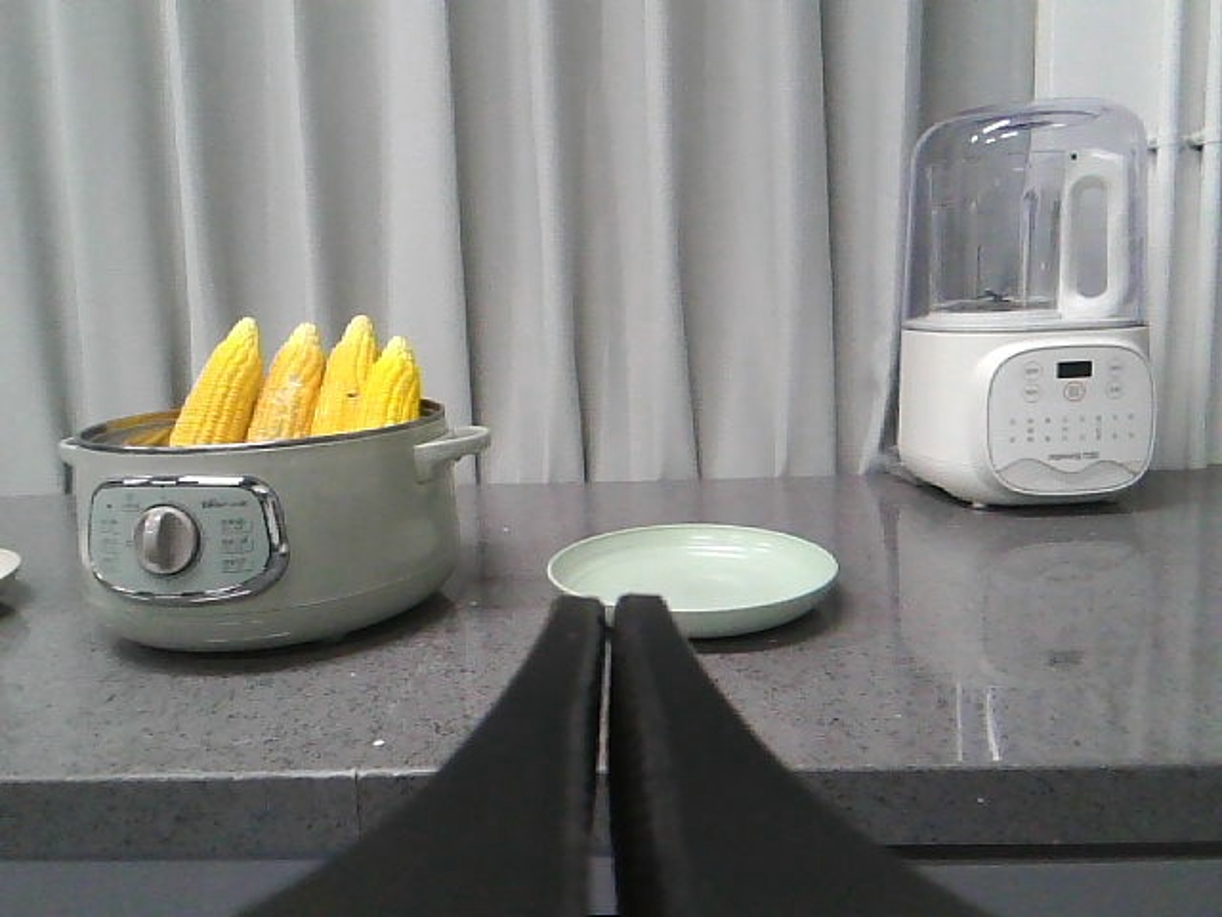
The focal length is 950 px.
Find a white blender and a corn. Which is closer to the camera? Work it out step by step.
White blender: at (1024, 335), depth ≈ 84.7 cm
Corn: at (214, 415), depth ≈ 69.0 cm
Compare the depths: 69.0 < 84.7
Answer: corn
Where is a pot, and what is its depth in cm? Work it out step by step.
Location: (235, 545)
Endpoints: (274, 442), (281, 644)
Size in the image = √((281 − 274)² + (644 − 442)²) = 202 px
Actual size ≈ 12.2 cm
Depth = focal length × actual size ÷ size in the image = 950 × 12.2 ÷ 202 = 57.4 cm
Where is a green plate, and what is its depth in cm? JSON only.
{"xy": [732, 581], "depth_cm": 67.8}
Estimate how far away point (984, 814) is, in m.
0.440
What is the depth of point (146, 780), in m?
0.452
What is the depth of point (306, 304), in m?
1.049
